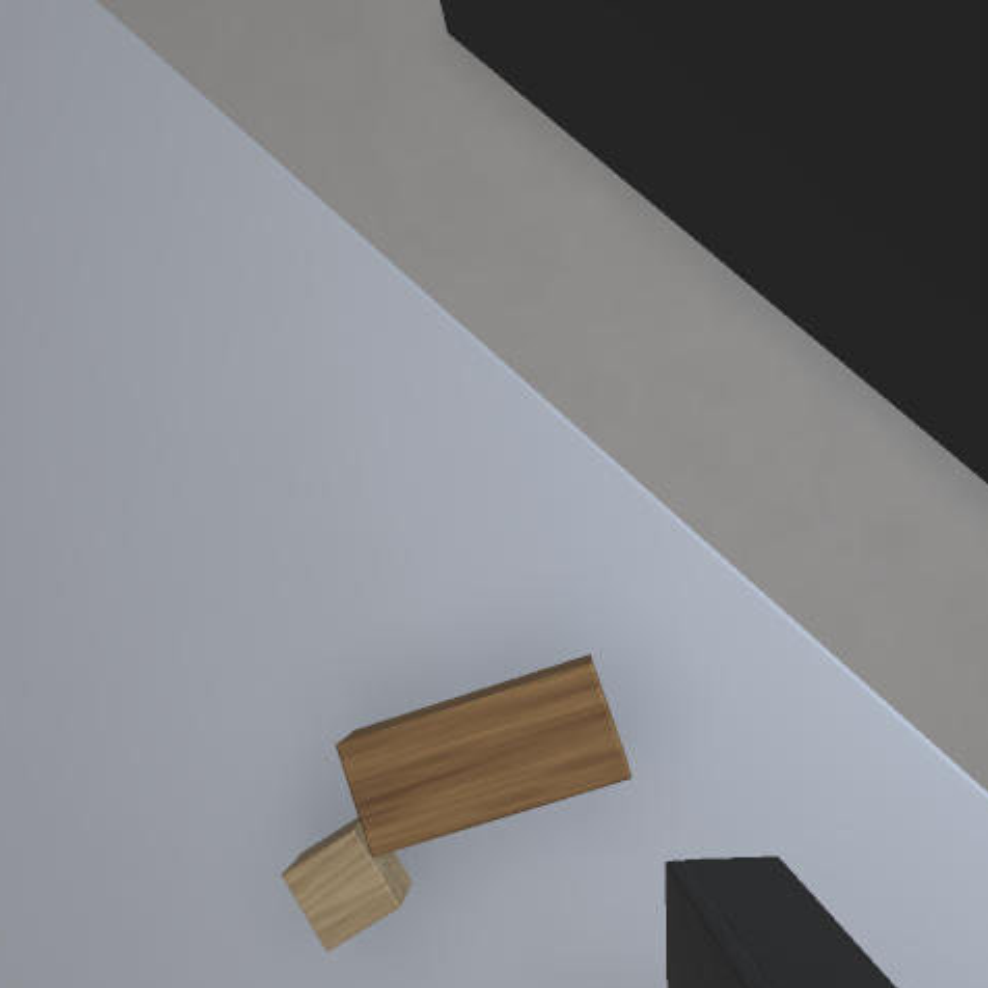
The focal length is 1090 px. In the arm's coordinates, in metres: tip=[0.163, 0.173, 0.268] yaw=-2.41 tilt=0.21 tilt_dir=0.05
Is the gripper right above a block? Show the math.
Block: at (482, 756)
Going straight down, the gripper lands at: (504, 668)
Error right in the image ≈ -0.006 m
Error up in the image ≈ -0.027 m
Image right, in the arm's axes = (cos(yaw), sin(yaw)) = (cos(-2.41), sin(-2.41)) = (-0.744, -0.668)
Image up, in the arm's axes = (-sin(yaw), cos(yaw)) = (0.668, -0.744)
Move = error right × image right + error up × image up = -0.006 × (-0.744, -0.668) + (-0.027) × (0.668, -0.744) = (-0.014, 0.024) m
Target = tip + move = (0.163, 0.173) + (-0.014, 0.024) = (0.149, 0.197) m
Length of the move = √((-0.014)² + 0.024²) = 0.028 m
Lined up (within 0.02 m)? 0.028 ≥ 0.02, so no
